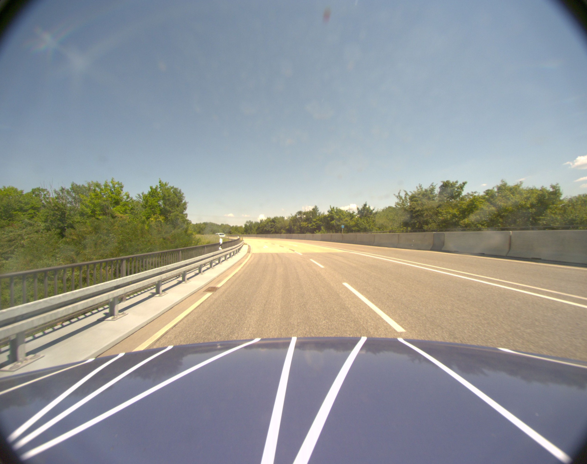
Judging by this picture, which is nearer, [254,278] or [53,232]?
[254,278]

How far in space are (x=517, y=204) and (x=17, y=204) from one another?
6753cm

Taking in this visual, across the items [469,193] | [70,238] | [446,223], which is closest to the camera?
[469,193]

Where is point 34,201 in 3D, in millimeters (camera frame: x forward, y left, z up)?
(44371, 55900, 7161)

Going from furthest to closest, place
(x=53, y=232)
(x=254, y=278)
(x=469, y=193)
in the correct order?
(x=53, y=232) → (x=469, y=193) → (x=254, y=278)

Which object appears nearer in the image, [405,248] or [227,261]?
[227,261]

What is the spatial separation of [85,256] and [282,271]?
2432cm

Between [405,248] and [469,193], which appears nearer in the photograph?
[405,248]

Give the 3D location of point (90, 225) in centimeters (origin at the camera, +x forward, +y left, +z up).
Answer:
(2631, 2602, 110)

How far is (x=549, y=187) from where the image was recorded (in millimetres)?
13151

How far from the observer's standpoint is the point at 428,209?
70.5 feet

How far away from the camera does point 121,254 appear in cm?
2112

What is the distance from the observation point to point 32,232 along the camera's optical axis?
26.4 meters

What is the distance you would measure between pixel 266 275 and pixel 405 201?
25.5 m

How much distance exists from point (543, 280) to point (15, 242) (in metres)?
46.3

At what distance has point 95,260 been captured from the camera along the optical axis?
21716 millimetres

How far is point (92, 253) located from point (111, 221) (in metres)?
5.65

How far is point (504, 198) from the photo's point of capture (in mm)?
15224

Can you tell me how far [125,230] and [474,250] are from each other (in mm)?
37526

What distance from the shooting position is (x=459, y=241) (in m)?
11.6

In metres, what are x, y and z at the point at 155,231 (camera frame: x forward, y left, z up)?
(23.70, 16.01, 0.28)

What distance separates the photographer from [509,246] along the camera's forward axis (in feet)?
29.8

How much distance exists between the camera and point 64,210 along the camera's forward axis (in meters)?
27.5
